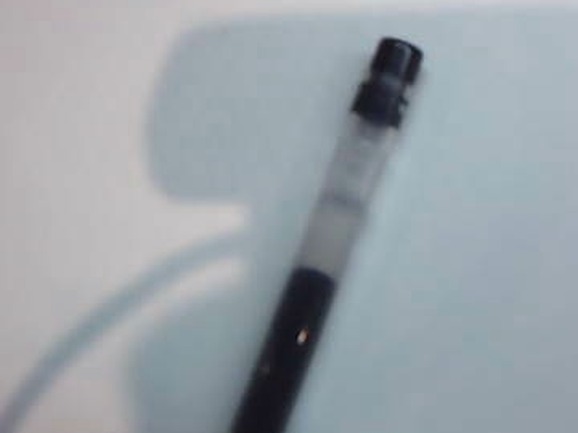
Tell me the distance from the viewpoint to the surface at <243, 55>. Tell me briefly.
=> Depth: 11.9 cm.
How far away from the viewer does the surface at <512, 335> sit? Tell me briefly.
=> Roughly 10.3 cm from the viewpoint.
Which is closest to the camera between the surface at <5, 257> and the surface at <570, 149>? Answer in a sentence.
=> The surface at <570, 149> sits closer.
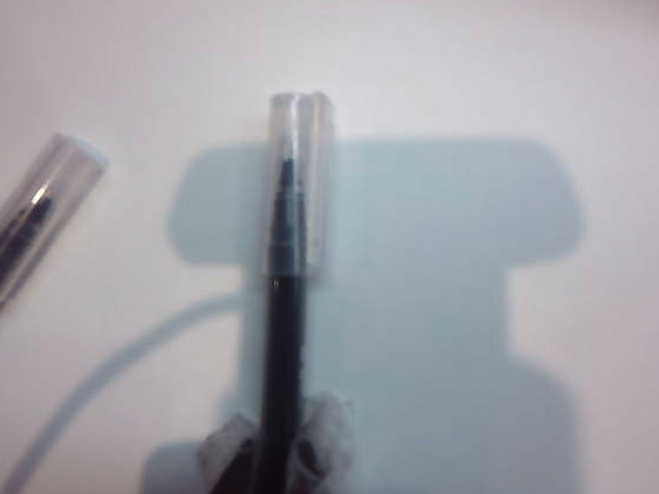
Tell me the distance from the viewpoint to the surface at <227, 472>. Tell me briefly.
=> Depth: 8.6 cm.
How far away from the viewer does the surface at <500, 309> sit? Tell me briefly.
=> Roughly 10.2 cm from the viewpoint.
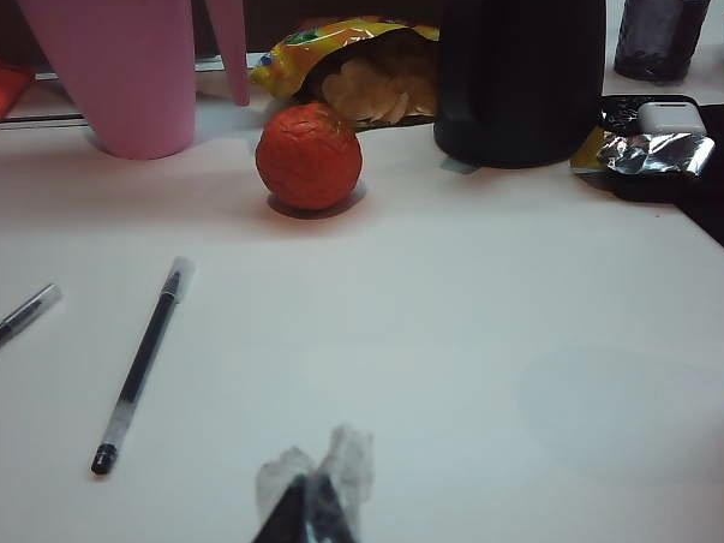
Tell me the distance from the viewpoint to the surface at <426, 395>. Tell me briefly.
=> Depth: 26.1 cm.
How far away from the viewer does the surface at <658, 11> sit? Tell me briefly.
=> Roughly 52.8 cm from the viewpoint.
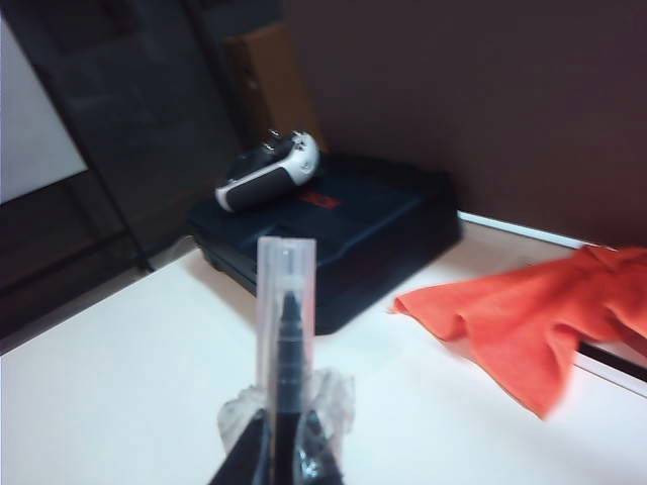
Tell me the distance from the viewpoint to the surface at <510, 291>. Tell me briefly.
=> Depth: 44.7 cm.
How far away from the viewer does the surface at <535, 446> sit? Tell me briefly.
=> Roughly 34.8 cm from the viewpoint.
